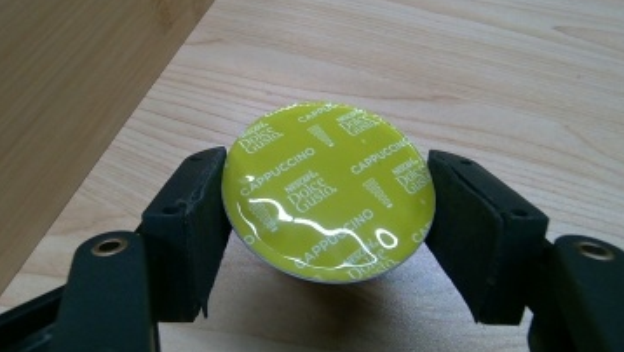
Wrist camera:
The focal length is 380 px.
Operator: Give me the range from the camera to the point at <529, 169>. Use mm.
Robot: 151 mm.
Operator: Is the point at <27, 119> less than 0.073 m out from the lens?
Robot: No.
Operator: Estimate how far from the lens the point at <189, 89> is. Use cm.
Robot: 16.7 cm.
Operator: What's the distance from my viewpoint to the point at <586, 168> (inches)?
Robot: 6.0 in.
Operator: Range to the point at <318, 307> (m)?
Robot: 0.125 m.
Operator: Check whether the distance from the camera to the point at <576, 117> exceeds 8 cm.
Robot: Yes.
